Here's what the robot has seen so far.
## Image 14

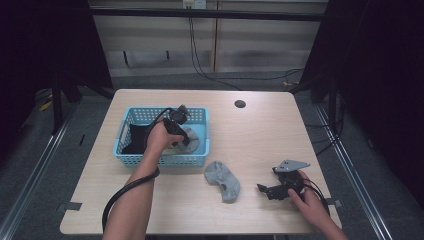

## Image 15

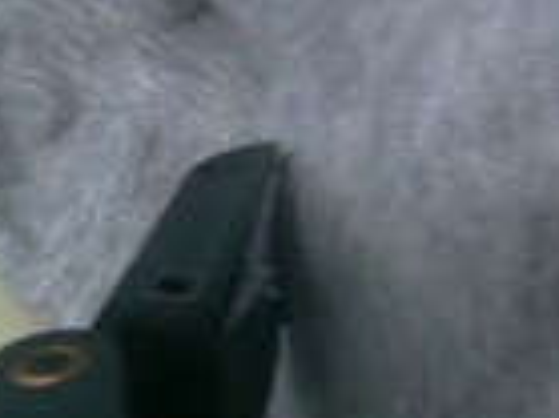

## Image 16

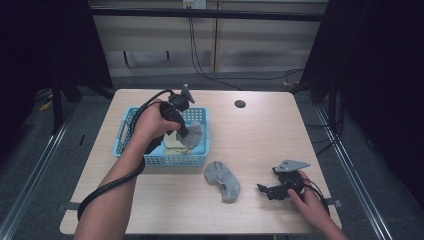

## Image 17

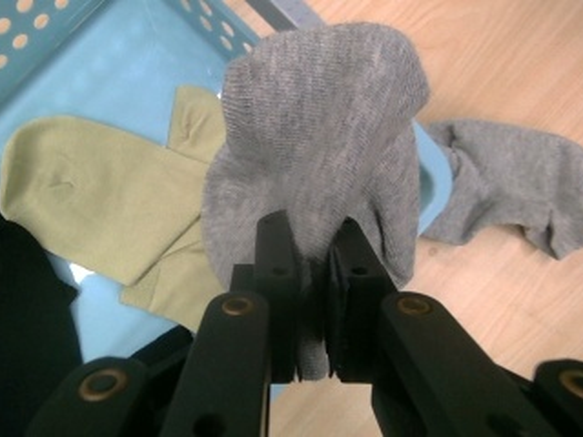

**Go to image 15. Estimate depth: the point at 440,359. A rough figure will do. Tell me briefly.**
I'd say 8 centimetres.

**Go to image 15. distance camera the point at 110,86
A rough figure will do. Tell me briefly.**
Looks like 12 centimetres.

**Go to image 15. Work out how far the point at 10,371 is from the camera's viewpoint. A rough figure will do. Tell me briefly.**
Close to 7 centimetres.

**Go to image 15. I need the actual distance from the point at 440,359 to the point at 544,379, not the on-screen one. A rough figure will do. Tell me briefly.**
The distance is about 1 centimetre.

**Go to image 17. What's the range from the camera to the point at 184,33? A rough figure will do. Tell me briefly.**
Its depth is about 23 centimetres.

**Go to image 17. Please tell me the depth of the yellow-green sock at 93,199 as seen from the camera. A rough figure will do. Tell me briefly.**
22 centimetres or so.

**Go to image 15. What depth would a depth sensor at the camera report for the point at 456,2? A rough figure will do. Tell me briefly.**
8 centimetres or so.

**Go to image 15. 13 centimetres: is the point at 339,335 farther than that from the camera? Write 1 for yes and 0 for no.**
0

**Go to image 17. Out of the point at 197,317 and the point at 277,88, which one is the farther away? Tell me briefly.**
The point at 197,317 is further.

